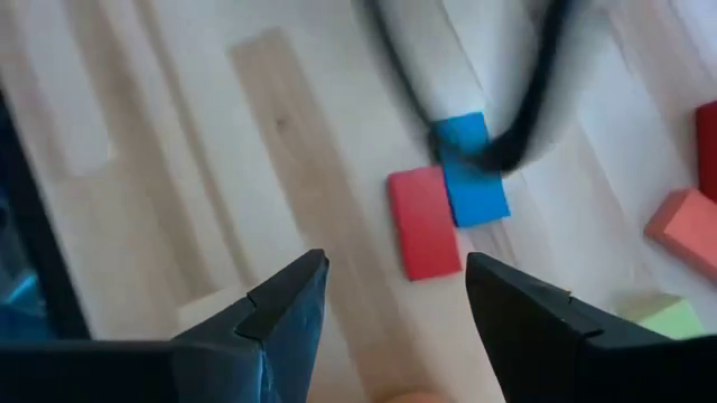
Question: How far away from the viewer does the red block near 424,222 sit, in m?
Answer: Estimated at 0.204 meters.

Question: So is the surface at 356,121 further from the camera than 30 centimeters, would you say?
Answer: no

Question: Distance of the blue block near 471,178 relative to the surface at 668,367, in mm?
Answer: 168 millimeters

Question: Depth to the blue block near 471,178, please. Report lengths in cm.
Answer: 20.6 centimeters.

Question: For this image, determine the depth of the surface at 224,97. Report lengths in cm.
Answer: Close to 22.2 centimeters.

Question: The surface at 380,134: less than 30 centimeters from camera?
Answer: yes

